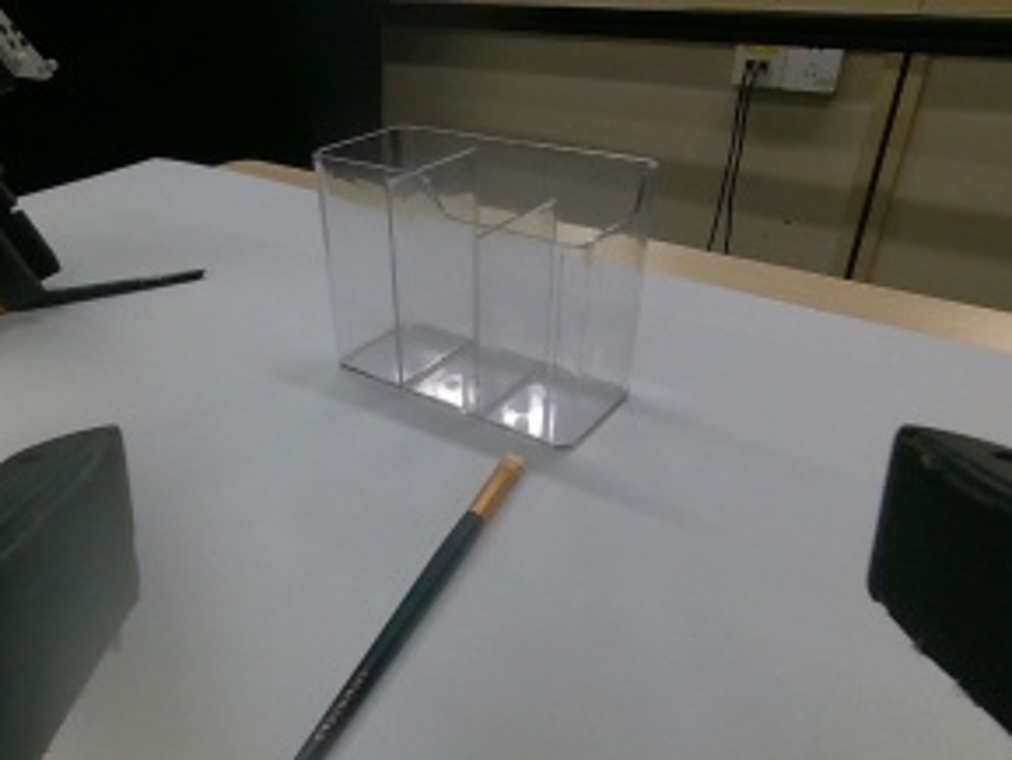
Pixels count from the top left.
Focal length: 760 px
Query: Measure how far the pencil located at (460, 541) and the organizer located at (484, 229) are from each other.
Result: About 0.110 m
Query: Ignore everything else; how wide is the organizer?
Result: About 0.132 m
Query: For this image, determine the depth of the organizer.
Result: About 0.273 m
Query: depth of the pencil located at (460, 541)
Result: About 0.251 m
